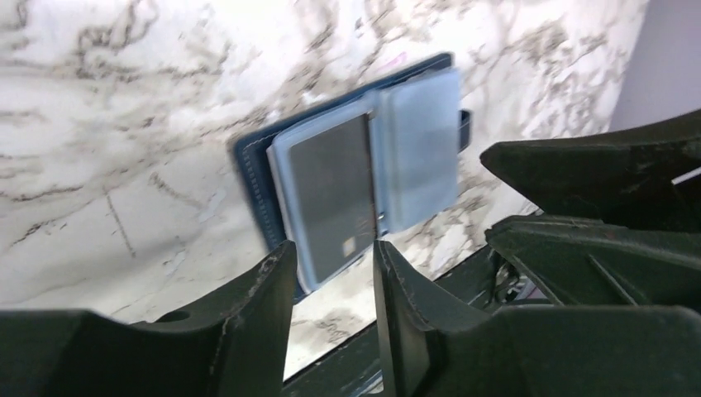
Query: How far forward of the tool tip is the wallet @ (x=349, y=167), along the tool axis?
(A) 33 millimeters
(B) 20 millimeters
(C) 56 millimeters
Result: C
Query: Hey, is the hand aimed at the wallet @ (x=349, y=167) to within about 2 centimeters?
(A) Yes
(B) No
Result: A
